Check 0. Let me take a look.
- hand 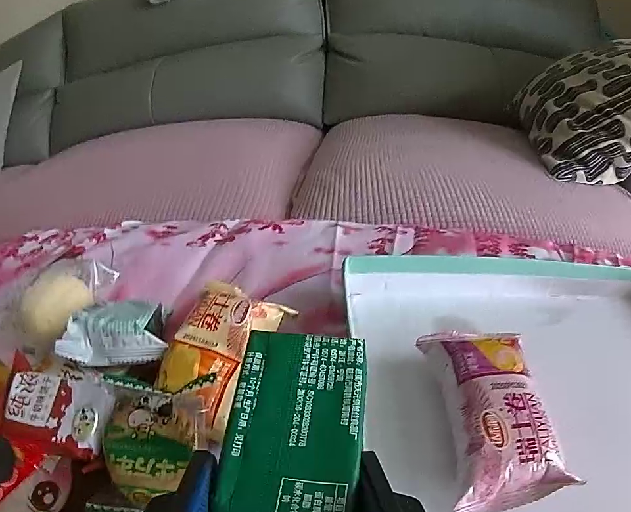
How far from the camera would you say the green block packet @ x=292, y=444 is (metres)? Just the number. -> 0.104
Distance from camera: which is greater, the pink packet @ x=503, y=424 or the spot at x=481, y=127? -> spot at x=481, y=127
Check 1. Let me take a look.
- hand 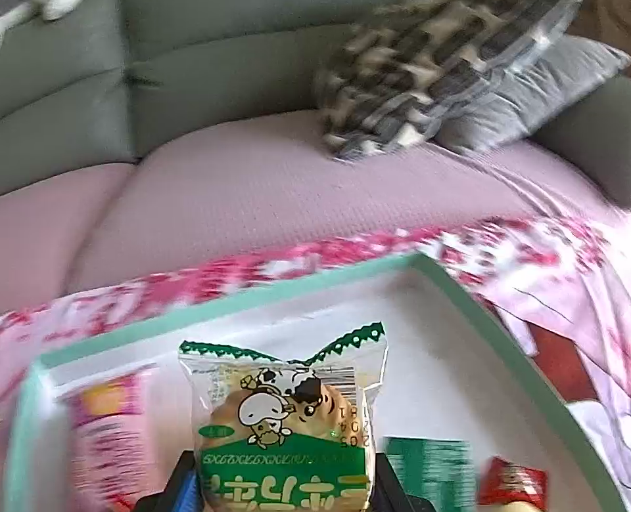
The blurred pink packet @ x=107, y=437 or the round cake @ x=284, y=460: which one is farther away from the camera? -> blurred pink packet
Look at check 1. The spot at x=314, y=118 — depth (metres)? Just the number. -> 0.723
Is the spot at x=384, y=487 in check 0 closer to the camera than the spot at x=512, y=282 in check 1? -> yes
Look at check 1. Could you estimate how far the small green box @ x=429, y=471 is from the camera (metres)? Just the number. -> 0.151
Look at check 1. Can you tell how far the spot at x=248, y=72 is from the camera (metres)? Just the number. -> 0.835
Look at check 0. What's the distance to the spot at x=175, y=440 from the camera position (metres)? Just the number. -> 0.156
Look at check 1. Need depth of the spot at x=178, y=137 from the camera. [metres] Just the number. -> 0.828
